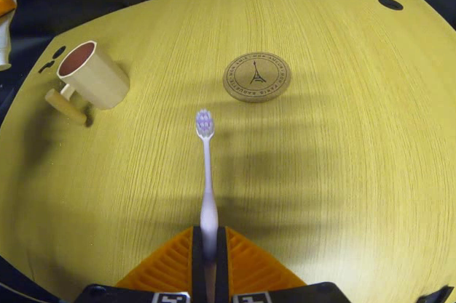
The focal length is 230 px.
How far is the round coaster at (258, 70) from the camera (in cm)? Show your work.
Physical span: about 9.2 cm
Opposite edges: (223, 77), (290, 77)
Span in the image = 290 - 223 = 67 px
Distance from the camera = focal length * physical span / span in the image = 230 * 9.2 / 67 = 31.6 cm
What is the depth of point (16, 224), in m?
0.321
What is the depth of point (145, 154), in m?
0.305
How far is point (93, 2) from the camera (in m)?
0.514
